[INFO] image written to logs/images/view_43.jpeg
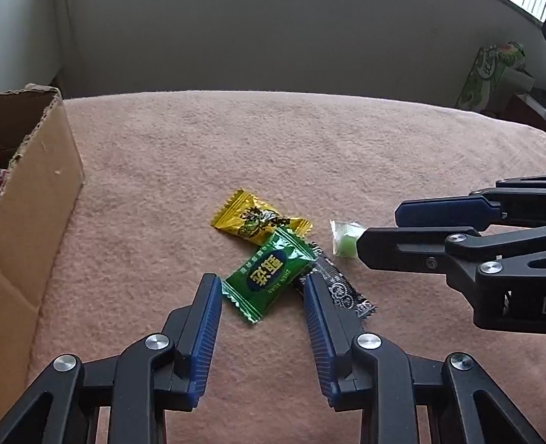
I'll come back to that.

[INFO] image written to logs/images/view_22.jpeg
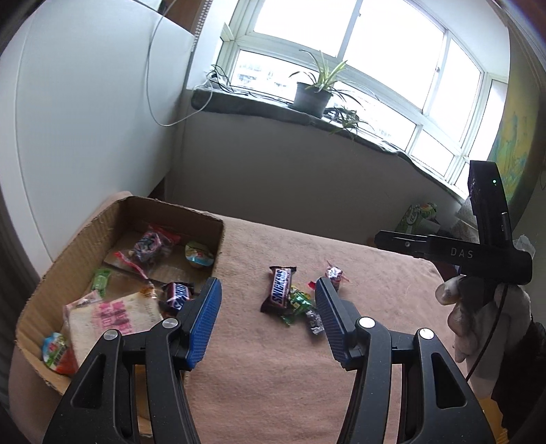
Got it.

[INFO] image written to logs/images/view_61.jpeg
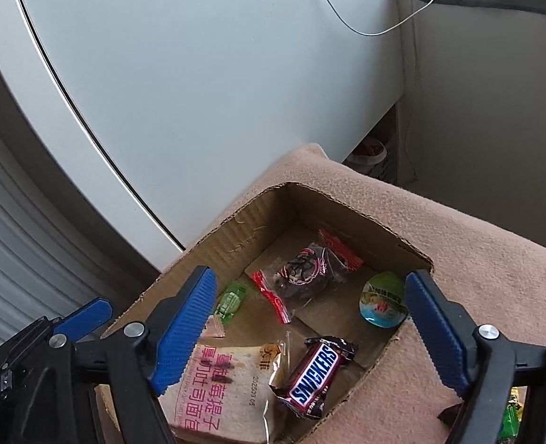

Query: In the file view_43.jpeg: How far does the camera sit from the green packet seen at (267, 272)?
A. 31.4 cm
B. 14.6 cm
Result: B.
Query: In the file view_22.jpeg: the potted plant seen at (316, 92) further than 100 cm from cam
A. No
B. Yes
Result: A.
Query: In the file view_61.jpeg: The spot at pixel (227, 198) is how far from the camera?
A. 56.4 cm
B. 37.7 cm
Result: B.
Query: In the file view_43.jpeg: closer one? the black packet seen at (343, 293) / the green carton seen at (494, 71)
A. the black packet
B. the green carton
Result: A.
